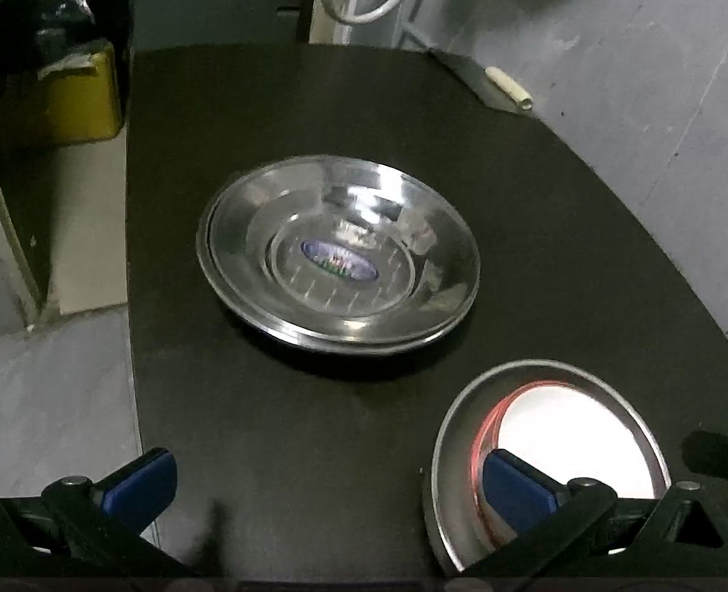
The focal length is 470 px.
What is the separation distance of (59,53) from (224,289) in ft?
5.367

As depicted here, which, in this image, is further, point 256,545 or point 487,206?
point 487,206

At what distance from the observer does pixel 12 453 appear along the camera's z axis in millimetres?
778

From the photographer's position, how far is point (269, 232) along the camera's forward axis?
276 millimetres

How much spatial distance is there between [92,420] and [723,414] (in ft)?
3.553

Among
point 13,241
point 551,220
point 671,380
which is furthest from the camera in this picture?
point 13,241

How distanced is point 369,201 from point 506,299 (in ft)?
0.366

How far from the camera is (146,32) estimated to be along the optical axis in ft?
3.095

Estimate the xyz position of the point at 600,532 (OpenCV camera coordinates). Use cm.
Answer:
(4.7, 4.5, 7.5)

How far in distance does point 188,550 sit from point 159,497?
67 mm

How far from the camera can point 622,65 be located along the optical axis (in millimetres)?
415

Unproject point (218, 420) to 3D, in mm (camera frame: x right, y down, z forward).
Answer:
(-68, 58, 208)

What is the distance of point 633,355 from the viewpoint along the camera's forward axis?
0.300m

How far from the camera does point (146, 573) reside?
5.9 centimetres

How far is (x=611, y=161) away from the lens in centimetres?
46.3

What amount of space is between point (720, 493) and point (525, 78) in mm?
528

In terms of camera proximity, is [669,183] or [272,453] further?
[669,183]

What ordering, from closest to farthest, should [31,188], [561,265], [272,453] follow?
1. [272,453]
2. [561,265]
3. [31,188]

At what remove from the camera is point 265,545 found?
17.4 cm

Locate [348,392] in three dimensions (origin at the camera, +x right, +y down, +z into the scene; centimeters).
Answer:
(-0.7, 4.8, 23.4)

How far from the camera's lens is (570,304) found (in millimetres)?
318

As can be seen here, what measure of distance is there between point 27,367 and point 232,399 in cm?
104.1
